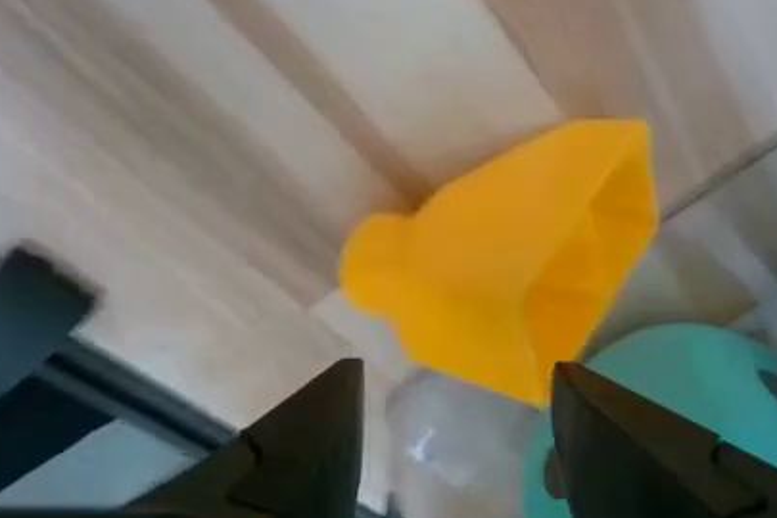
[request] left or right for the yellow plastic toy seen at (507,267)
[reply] Right.
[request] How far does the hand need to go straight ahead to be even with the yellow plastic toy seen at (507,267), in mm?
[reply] Approx. 28 mm.
